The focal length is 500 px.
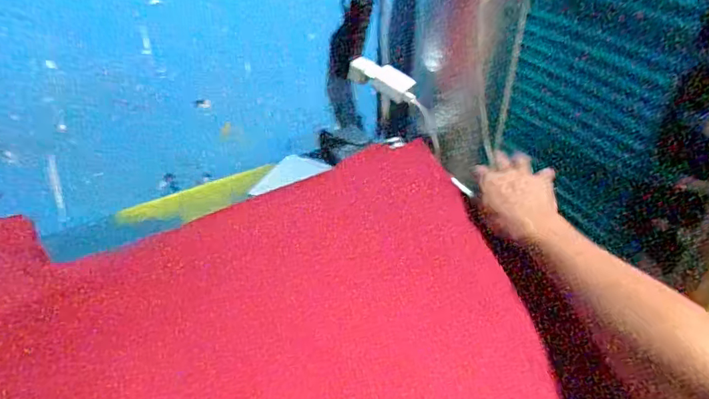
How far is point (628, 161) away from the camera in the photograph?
82.4cm

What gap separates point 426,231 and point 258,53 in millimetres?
390

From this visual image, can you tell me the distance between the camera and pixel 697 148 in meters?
0.705

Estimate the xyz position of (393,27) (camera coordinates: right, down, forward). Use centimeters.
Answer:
(6.8, -29.8, 86.2)

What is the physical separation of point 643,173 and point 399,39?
1.518 feet

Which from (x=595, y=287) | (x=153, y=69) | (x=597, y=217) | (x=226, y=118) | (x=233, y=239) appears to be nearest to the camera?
(x=595, y=287)

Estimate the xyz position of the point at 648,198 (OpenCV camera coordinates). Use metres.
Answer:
(0.479, -0.002, 0.810)

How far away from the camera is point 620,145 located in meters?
0.830

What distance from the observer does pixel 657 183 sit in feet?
2.585

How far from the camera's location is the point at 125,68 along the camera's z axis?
2.319 feet

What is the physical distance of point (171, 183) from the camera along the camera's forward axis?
0.823m

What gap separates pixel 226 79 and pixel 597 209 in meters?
0.690

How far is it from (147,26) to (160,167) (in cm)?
22.4

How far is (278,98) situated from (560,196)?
0.570 m

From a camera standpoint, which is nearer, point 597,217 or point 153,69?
point 153,69

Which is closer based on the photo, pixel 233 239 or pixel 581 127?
pixel 233 239

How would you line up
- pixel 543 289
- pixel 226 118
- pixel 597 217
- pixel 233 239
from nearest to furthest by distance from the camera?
pixel 543 289
pixel 233 239
pixel 226 118
pixel 597 217

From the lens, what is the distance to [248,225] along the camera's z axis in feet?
2.200

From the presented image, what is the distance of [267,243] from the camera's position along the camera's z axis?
25.99 inches

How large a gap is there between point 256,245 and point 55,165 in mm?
329

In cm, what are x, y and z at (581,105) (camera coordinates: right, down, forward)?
(39.9, -16.6, 87.5)

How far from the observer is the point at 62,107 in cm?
69.3

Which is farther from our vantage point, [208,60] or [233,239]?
[208,60]
